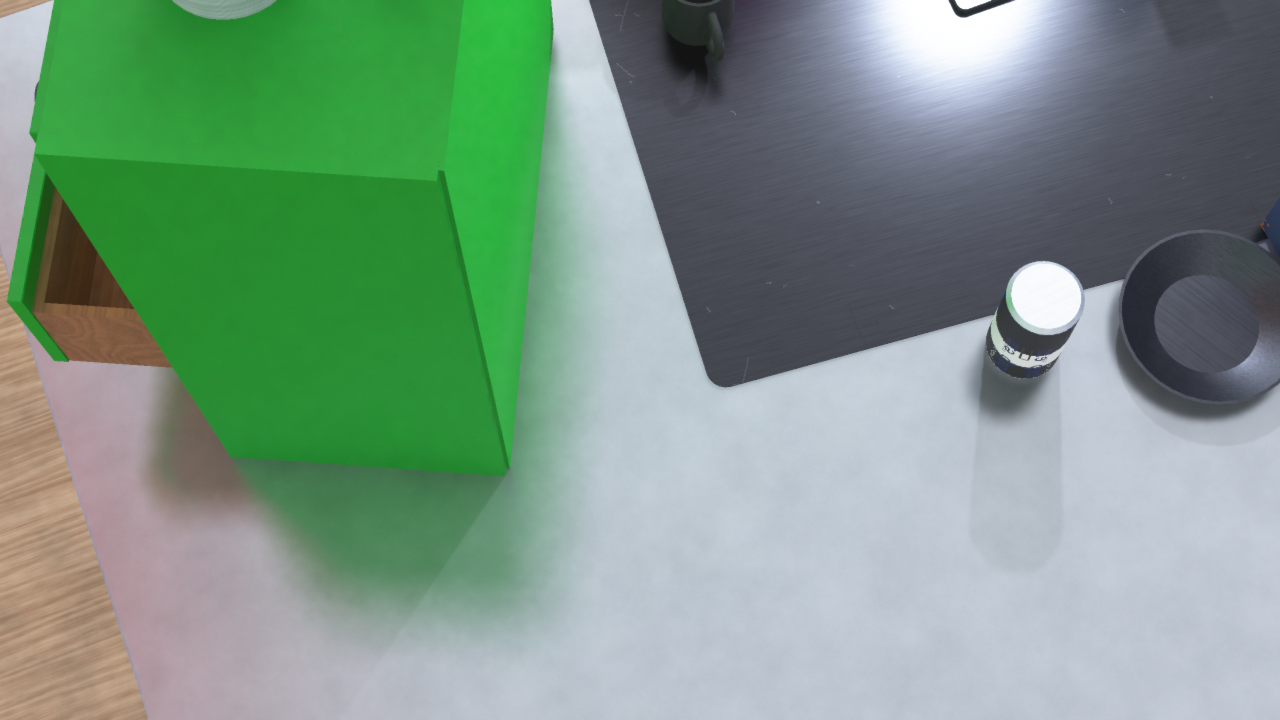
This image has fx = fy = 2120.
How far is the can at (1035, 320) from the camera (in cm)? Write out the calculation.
True size ≈ 6.3 cm
Edges: (1000, 303), (1068, 337)
Size in the image = √((1068 - 1000)² + (337 - 303)²) = 76 px
Depth = focal length × true size / size in the image = 2120 × 6.3 / 76 = 175.7 cm
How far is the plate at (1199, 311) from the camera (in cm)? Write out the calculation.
True size ≈ 16.0 cm
Edges: (1199, 230), (1199, 401)
Size in the image = 401 - 230 = 171 px
Depth = focal length × true size / size in the image = 2120 × 16.0 / 171 = 198.4 cm
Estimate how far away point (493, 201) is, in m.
1.559
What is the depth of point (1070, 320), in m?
1.768
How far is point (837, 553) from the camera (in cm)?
182.9
